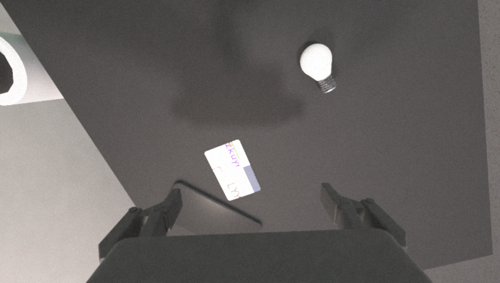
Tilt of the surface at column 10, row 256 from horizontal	90°
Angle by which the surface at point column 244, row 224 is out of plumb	90°
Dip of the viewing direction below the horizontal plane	71°
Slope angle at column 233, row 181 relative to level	0°
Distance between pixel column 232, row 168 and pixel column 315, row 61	176 mm
